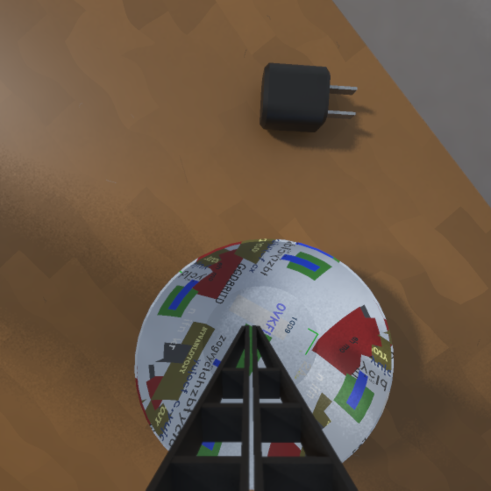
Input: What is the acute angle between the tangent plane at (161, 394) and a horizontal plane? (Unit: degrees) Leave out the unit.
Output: 50
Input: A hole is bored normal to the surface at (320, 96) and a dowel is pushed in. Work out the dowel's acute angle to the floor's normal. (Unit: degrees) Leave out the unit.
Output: 0
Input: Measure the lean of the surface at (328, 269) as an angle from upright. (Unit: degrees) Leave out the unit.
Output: 38
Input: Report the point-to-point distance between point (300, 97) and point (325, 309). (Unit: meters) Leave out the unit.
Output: 0.112
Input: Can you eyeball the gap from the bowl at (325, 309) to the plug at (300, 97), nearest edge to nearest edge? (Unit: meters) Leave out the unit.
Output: 0.061
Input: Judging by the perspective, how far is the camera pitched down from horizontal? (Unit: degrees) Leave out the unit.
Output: 85
